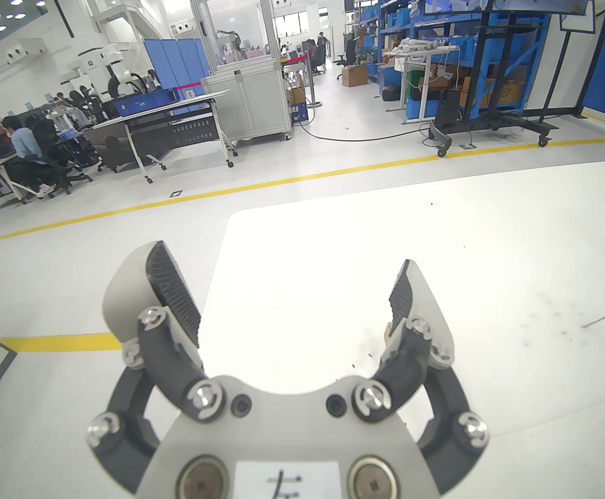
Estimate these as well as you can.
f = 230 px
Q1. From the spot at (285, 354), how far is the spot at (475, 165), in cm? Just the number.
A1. 223.6

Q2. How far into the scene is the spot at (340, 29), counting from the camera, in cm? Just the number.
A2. 532.8

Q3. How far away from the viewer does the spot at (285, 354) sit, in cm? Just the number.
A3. 27.3

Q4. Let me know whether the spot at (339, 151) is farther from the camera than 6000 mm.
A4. no

